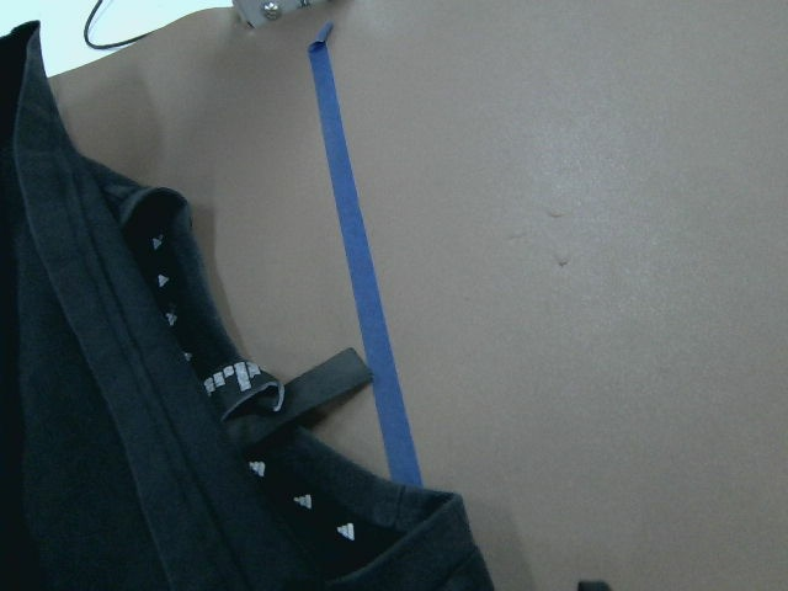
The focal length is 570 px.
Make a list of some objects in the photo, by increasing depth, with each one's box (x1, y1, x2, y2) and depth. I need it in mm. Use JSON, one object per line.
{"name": "blue tape strip", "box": [308, 22, 421, 485], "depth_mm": 193}
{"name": "dark gray garment", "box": [0, 23, 491, 591], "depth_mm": 211}

